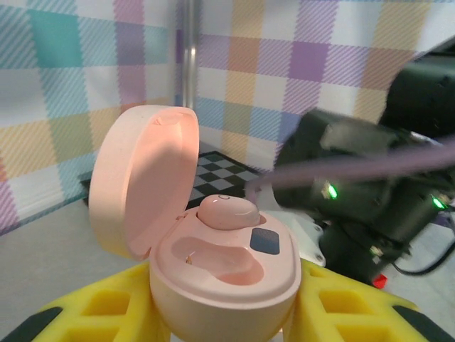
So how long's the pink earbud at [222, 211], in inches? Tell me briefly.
Estimated 0.8 inches.
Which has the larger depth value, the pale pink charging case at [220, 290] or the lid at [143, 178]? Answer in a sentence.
The lid is the farther one.
